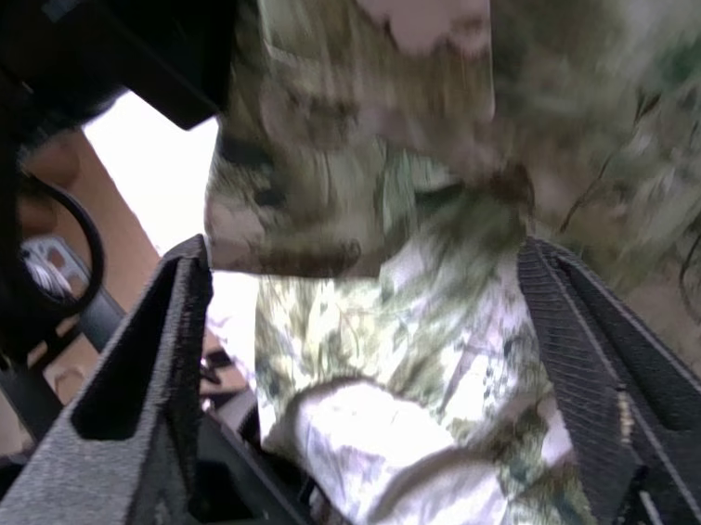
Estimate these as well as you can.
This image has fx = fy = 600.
**Question:** is the point at (178,161) nearer to camera compared to the shirt near (432,424)
**Answer:** no

**Question:** How far would I have to move to get from the shirt near (432,424) to the point at (389,494) in a straight line in mm?
**Answer:** 70 mm

**Question:** Depth check: is the point at (499,411) in front of the point at (318,467) from the camera's point of view?
**Answer:** yes

